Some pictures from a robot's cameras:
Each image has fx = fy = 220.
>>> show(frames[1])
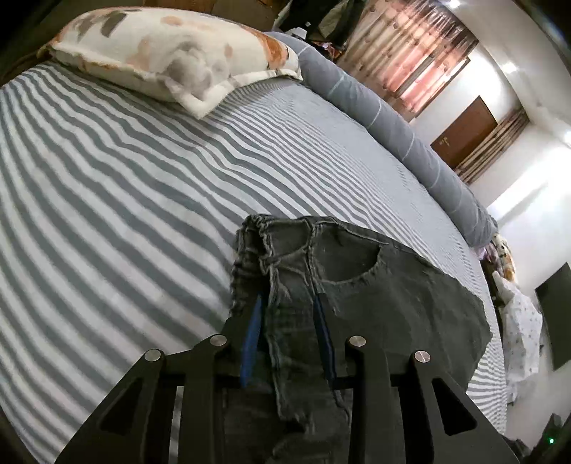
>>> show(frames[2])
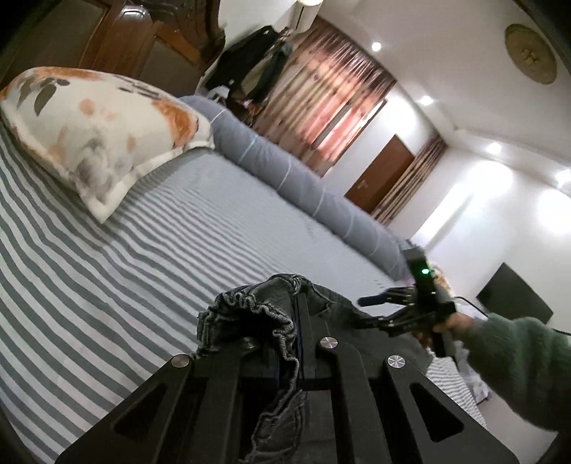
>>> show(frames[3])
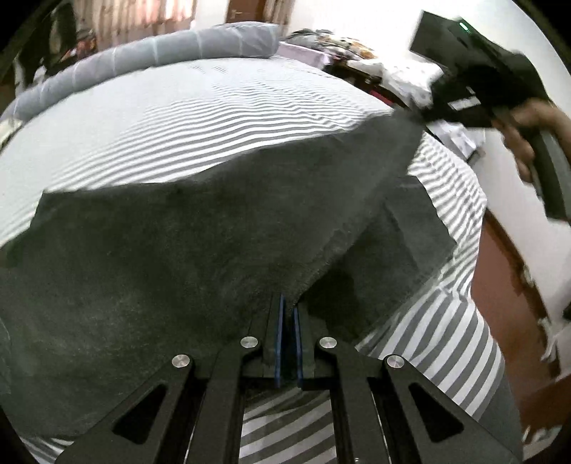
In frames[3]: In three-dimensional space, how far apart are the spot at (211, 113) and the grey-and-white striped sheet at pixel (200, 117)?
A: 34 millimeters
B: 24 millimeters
B

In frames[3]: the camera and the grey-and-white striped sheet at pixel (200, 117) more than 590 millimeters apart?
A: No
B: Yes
A

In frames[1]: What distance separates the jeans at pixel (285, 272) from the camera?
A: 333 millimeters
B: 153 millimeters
B

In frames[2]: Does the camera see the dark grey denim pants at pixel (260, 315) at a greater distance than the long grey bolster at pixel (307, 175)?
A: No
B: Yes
A

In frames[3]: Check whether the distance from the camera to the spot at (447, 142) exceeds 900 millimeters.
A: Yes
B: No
A

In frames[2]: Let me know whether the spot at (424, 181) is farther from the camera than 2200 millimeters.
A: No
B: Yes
B

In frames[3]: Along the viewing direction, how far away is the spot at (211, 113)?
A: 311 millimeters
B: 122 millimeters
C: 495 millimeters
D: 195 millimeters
A

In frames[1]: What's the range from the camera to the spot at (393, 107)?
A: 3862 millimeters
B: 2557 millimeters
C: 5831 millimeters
B

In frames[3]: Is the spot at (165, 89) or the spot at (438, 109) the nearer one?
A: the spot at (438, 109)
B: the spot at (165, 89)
A

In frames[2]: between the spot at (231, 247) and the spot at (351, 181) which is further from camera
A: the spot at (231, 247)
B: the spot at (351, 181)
B

